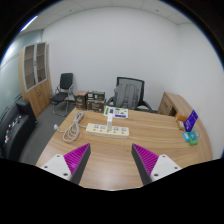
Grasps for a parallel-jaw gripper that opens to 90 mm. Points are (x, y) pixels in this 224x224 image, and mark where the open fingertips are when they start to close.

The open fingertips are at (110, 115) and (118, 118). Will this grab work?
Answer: No

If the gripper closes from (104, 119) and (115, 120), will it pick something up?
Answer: Yes

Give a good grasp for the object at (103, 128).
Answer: [[105, 122], [114, 123]]

